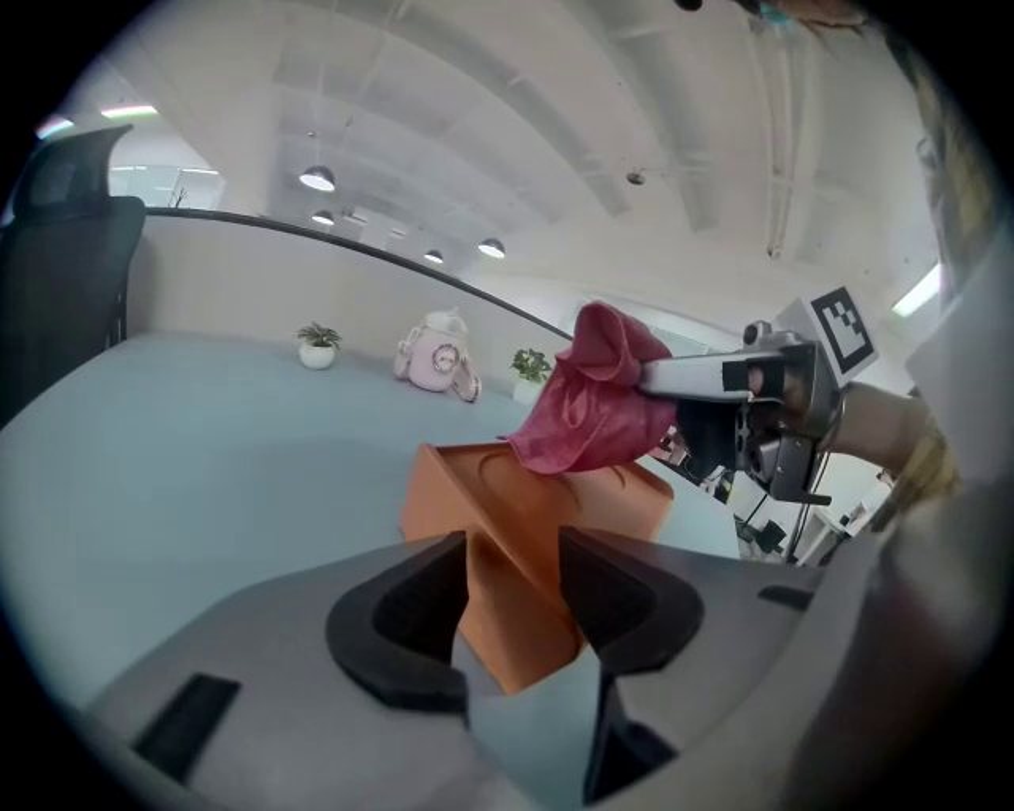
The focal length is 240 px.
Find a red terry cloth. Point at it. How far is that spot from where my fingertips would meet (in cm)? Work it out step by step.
Where the fingertips would meet: pixel (526, 517), depth ≈ 11.0 cm
Red terry cloth: pixel (590, 420), depth ≈ 16.7 cm
Forward = object depth - fingertip depth = 16.7 - 11.0 = 5.7 cm
Right of the fingertips ≈ 5.0 cm
Down from the fingertips ≈ -4.5 cm
Straight-line distance = √(forward² + right² + down²) = √(5.7² + 5.0² + (-4.5)²) = 8.8 cm
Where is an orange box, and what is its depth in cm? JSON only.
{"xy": [518, 626], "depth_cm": 9.1}
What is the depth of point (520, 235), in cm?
409.1
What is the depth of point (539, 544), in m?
0.11
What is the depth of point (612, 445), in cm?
16.5
